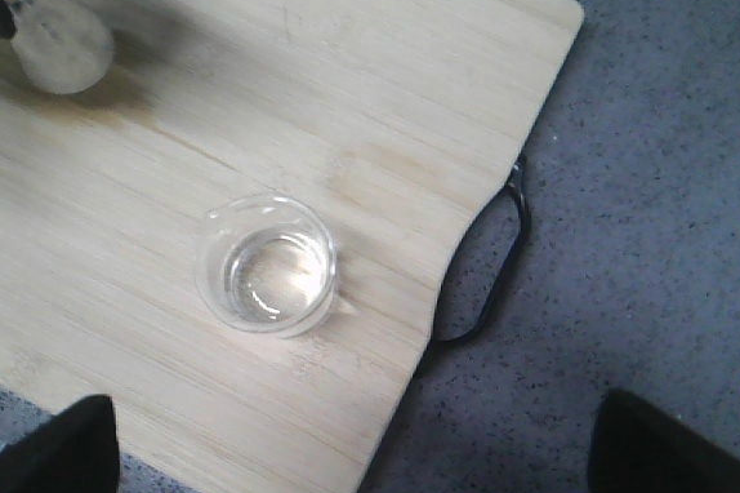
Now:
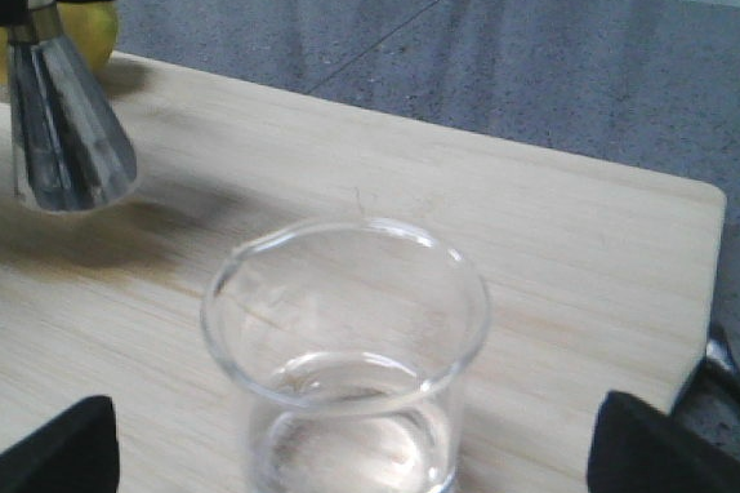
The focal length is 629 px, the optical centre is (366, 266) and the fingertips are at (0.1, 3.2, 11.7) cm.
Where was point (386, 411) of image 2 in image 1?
[302, 241]
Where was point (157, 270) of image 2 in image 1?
[140, 112]
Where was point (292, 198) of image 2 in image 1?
[231, 21]
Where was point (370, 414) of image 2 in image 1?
[291, 247]
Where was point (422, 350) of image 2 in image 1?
[332, 185]
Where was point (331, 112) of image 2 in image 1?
out of view
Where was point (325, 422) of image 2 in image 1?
[267, 252]
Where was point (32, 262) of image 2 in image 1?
[43, 103]
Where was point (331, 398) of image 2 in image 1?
[269, 240]
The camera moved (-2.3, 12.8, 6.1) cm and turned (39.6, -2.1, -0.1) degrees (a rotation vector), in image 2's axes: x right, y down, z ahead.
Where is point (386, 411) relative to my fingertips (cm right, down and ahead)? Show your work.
In image 1: (302, 241)
Lens distortion: small
With the camera's turn undone = (302, 241) rotated by (-39.6, 2.1, 0.1) degrees = (313, 745)
Shift in y = 745 − 411 = 334 px
Pixels from centre = 745 − 266 = 479 px
Depth = (focal length × move down − pixels from centre × move ahead) / shift = (629 × 12.8 − 479 × 6.1) / 334 = (8051.2 − 2921.9) / 334 = 5129.3 / 334 = 15.4 cm
Right of the camera = (x − centre x) × depth / focal length = (386 − 366) × 15.4 / 629 = 0.5 cm
Down from the camera = (y − centre y) × depth / focal length = (411 − 266) × 15.4 / 629 = 3.6 cm
Offset = (right, down, depth) − fingertips = (0.5, 3.6, 15.4) − (0.1, 3.2, 11.7) = (0.4, 0.4, 3.7) cm
Between the fingers? no
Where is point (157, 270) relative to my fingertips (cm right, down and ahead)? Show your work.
In image 1: (140, 112)
Lens distortion: small
With the camera's turn undone = (140, 112) rotated by (-39.6, 2.1, 0.1) degrees = (150, 569)
Shift in y = 569 − 270 = 299 px
Pixels from centre = 569 − 266 = 303 px
Depth = (focal length × move down − pixels from centre × move ahead) / shift = (629 × 12.8 − 303 × 6.1) / 299 = (8051.2 − 1848.3) / 299 = 6202.9 / 299 = 20.7 cm
Right of the camera = (x − centre x) × depth / focal length = (157 − 366) × 20.7 / 629 = -6.9 cm
Down from the camera = (y − centre y) × depth / focal length = (270 − 266) × 20.7 / 629 = 0.1 cm
Offset = (right, down, depth) − fingertips = (-6.9, 0.1, 20.7) − (0.1, 3.2, 11.7) = (-7.0, -3.1, 9.0) cm
Between the fingers? no
